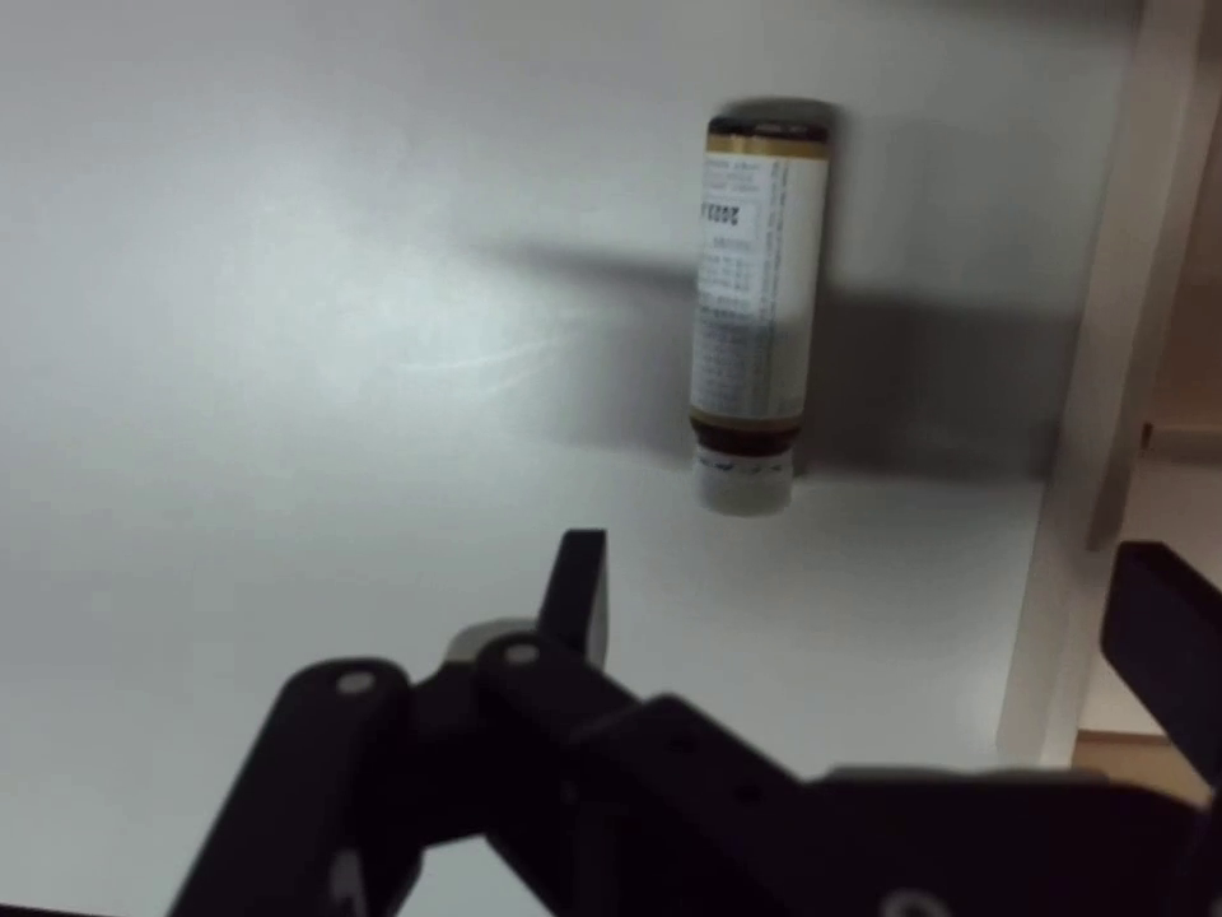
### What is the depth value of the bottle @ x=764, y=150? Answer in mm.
Estimated at 169 mm.

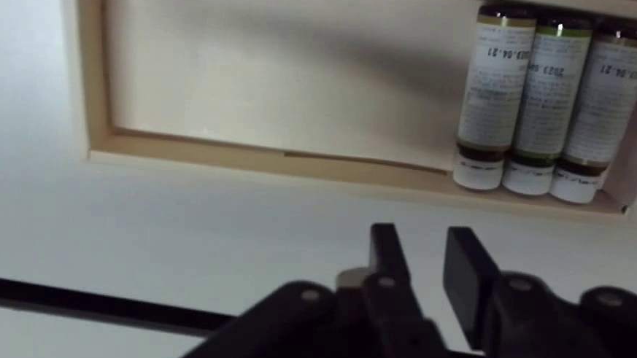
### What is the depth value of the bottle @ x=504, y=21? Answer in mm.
Estimated at 213 mm.

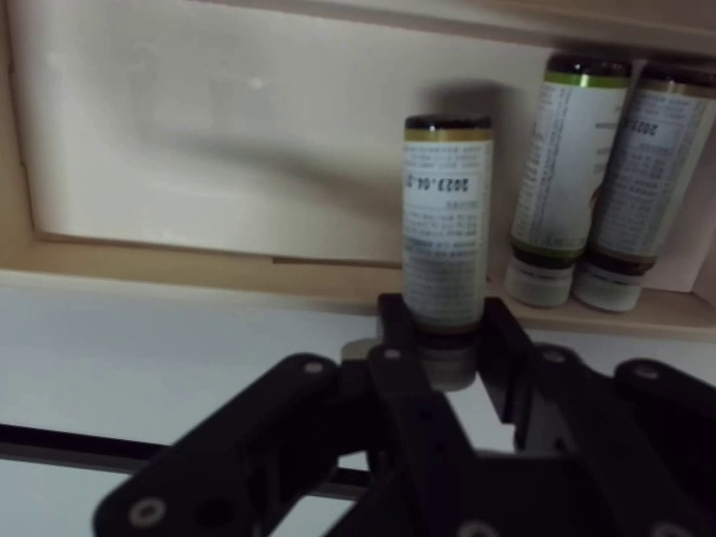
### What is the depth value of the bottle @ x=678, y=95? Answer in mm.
Estimated at 157 mm.

